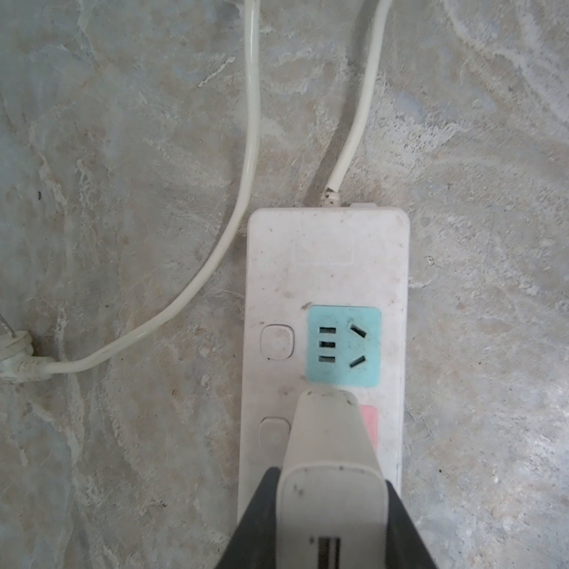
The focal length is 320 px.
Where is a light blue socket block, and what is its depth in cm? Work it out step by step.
Location: (336, 325)
Edges: (307, 345), (379, 347)
Span in the image = √((379 - 307)² + (347 - 345)²) = 72 px
Real span ≈ 3.4 cm
Depth = focal length · real span / span in the image = 320 · 3.4 / 72 = 15.1 cm
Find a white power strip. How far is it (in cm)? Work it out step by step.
Location: (327, 257)
Edges: (243, 359), (404, 365)
Span in the image = √((404 - 243)² + (365 - 359)²) = 161 px
Real span ≈ 7.8 cm
Depth = focal length · real span / span in the image = 320 · 7.8 / 161 = 15.5 cm
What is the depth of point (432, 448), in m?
0.168
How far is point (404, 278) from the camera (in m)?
0.147
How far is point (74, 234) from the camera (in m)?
0.201
